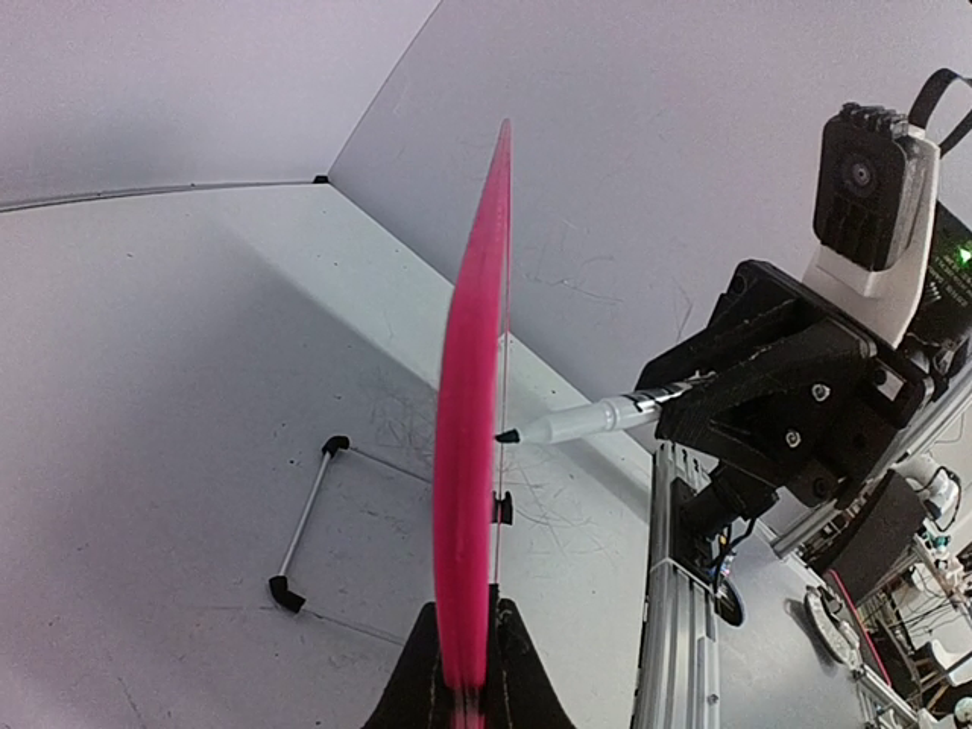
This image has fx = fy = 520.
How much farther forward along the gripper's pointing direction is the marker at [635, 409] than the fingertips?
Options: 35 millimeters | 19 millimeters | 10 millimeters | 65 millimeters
65 millimeters
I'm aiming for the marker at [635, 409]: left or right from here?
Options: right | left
right
